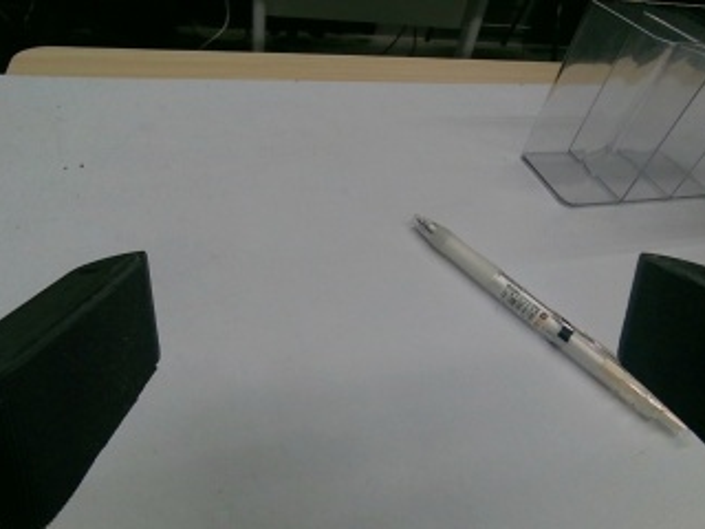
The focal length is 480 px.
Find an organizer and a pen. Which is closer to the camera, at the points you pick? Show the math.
Organizer: at (648, 113), depth ≈ 25.4 cm
Pen: at (538, 320), depth ≈ 21.5 cm
Compare the depths: 21.5 < 25.4
Closer: pen
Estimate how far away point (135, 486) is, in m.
0.150
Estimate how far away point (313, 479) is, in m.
0.159
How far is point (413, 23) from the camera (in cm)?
154.4
